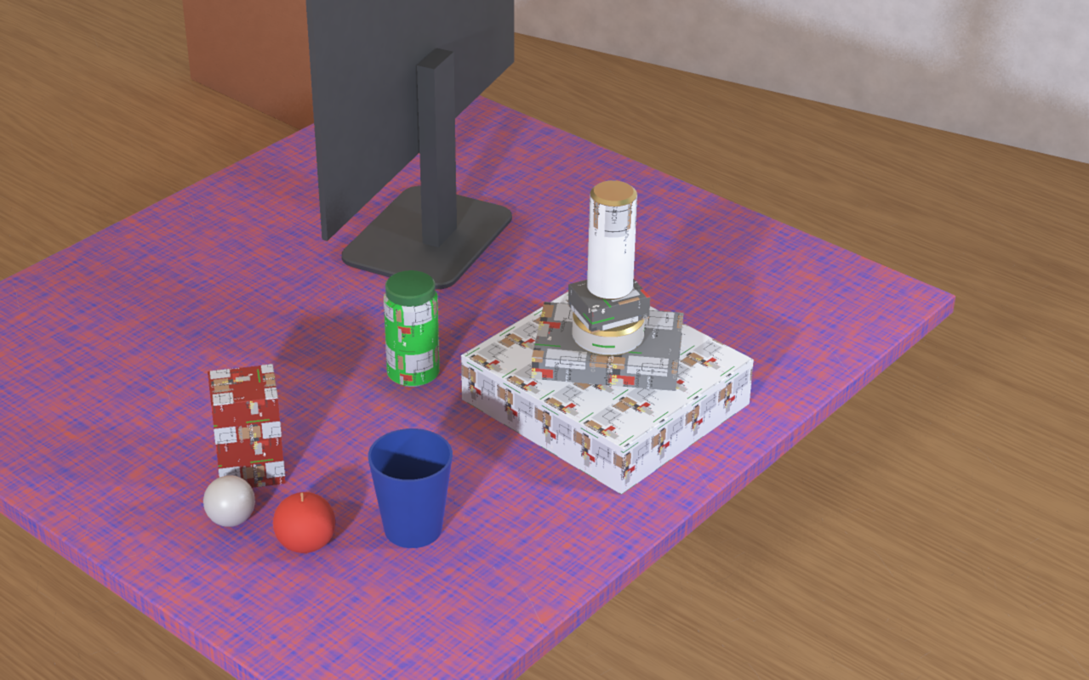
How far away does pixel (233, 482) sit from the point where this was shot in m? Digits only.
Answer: 2.06
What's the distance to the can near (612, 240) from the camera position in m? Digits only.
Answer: 2.11
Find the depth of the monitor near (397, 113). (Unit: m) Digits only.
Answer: 2.38
